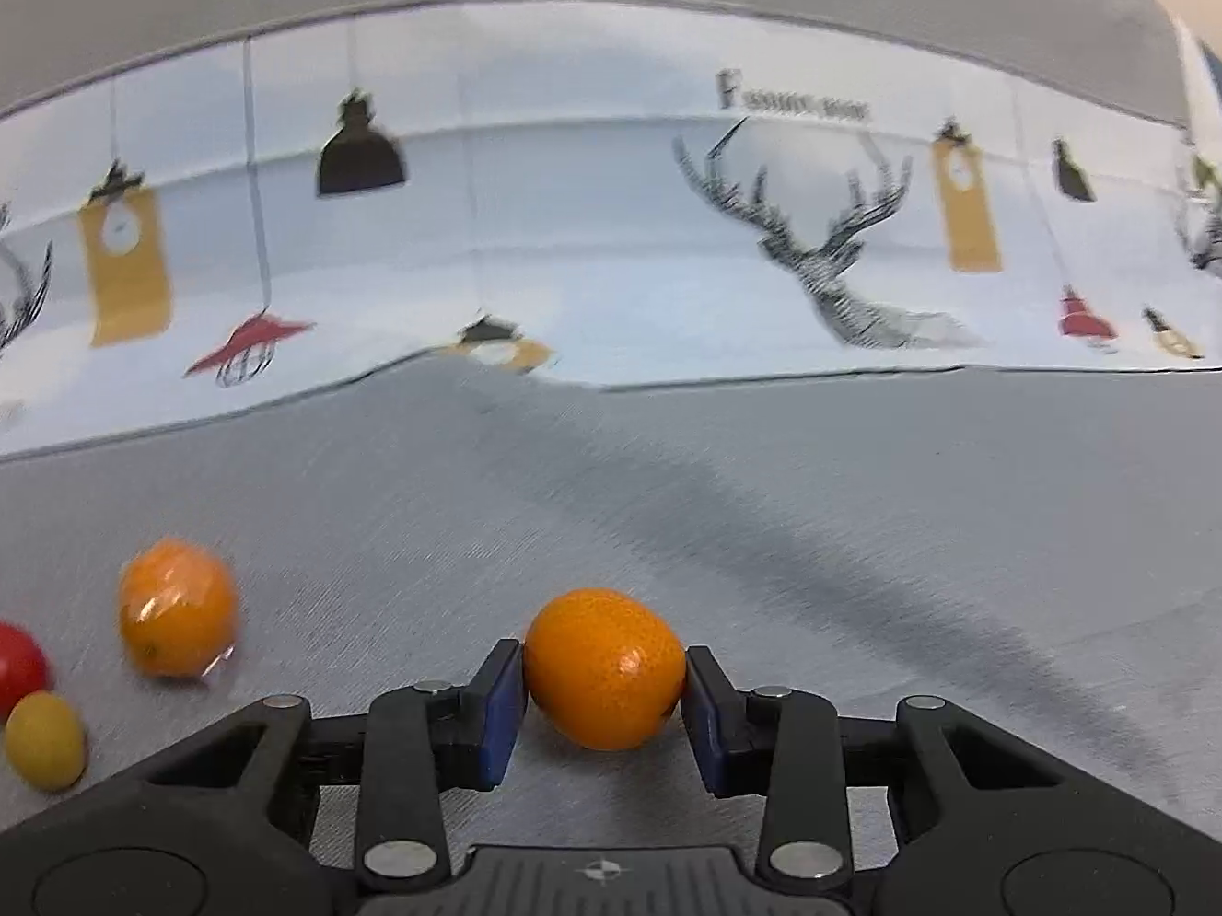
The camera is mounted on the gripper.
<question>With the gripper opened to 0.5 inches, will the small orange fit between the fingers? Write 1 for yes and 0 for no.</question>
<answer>0</answer>
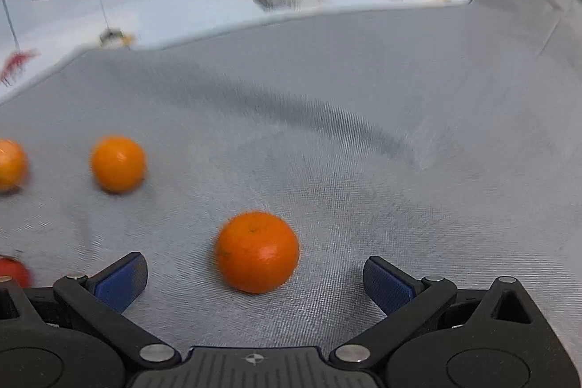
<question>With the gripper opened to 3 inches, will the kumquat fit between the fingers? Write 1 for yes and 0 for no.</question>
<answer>1</answer>
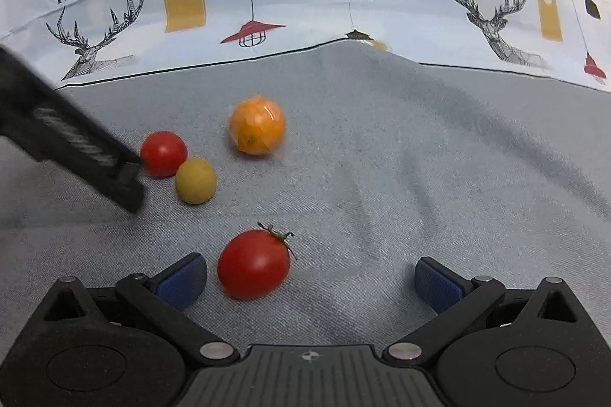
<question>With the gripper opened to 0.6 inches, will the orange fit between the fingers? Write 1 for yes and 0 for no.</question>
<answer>0</answer>
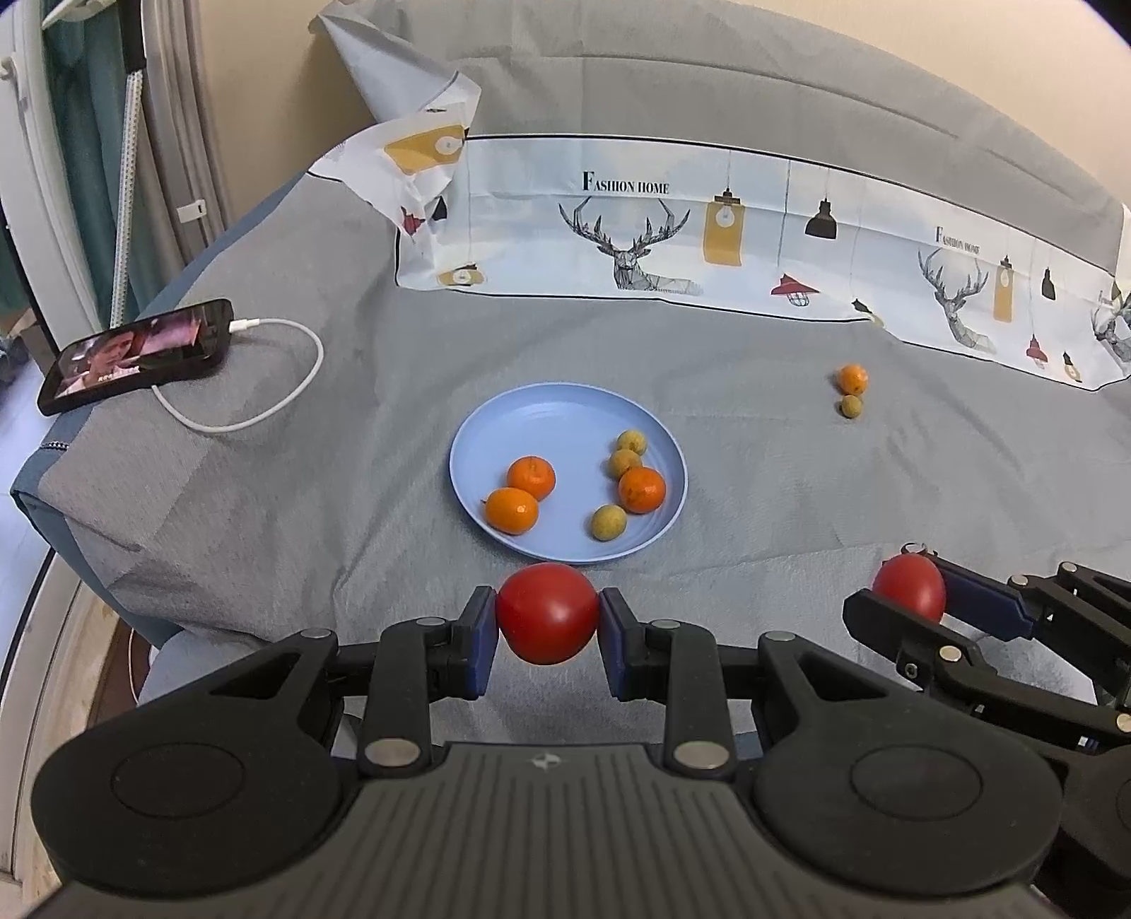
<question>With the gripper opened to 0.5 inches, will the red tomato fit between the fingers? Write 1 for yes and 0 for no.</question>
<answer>0</answer>
